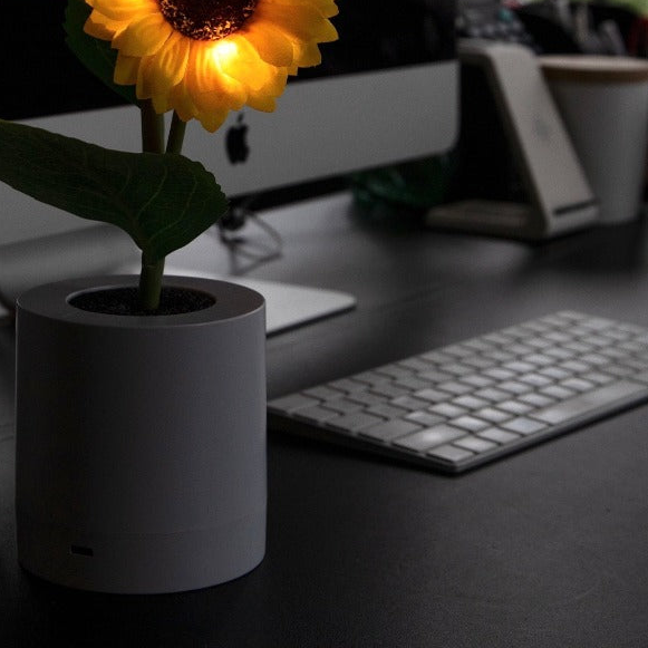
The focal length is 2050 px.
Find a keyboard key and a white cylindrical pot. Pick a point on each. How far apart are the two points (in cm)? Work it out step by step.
Keyboard key: pixel (587, 402), depth ≈ 102.6 cm
White cylindrical pot: pixel (141, 439), depth ≈ 78.6 cm
Offset in the image plane ≈ 21.0 cm
Depth offset = 102.6 - 78.6 = 24.0 cm
Straight-line distance = √(offset in the image plane² + depth offset²) = √(21.0² + 24.0²) = 31.9 cm
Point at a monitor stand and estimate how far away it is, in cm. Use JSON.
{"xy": [118, 261], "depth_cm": 118.0}
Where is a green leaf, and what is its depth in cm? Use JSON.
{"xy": [96, 180], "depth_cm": 76.4}
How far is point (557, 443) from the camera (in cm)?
97.8
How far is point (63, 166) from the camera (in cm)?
76.2
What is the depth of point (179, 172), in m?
0.761
